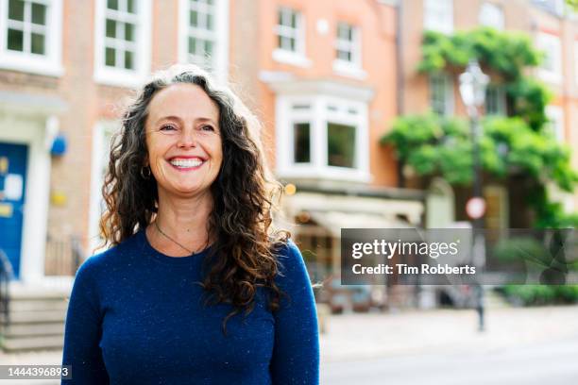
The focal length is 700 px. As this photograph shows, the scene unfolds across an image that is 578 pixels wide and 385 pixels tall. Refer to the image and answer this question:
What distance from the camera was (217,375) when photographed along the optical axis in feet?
5.51

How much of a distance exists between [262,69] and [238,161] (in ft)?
49.4

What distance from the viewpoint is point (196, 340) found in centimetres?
169

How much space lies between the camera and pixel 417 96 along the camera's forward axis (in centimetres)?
2022

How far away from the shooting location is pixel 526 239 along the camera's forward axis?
2.57 meters

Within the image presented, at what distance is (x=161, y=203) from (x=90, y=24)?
1200 cm

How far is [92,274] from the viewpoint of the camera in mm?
1804

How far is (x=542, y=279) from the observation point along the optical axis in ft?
8.68

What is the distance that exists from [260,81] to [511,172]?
8.64m

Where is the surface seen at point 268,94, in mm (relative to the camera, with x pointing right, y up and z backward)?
(-489, 2355, -16922)

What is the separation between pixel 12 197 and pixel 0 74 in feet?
6.93

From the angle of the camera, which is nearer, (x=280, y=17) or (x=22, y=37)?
(x=22, y=37)

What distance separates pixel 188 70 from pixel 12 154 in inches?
429

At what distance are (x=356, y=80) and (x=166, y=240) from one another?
57.1 feet

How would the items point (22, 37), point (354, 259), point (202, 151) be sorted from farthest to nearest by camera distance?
point (22, 37) > point (354, 259) > point (202, 151)

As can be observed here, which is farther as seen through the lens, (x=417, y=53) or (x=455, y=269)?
(x=417, y=53)

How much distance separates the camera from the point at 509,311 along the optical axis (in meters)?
17.8

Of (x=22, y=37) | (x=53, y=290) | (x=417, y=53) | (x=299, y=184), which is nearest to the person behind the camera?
(x=53, y=290)

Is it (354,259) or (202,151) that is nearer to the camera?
(202,151)

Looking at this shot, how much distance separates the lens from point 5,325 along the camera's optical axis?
9.24 m

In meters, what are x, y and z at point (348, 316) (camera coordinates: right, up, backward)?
(1.33, -2.79, -15.80)

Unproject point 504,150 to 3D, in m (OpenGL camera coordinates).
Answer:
(6.05, 1.18, -19.69)

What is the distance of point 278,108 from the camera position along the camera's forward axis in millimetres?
17047
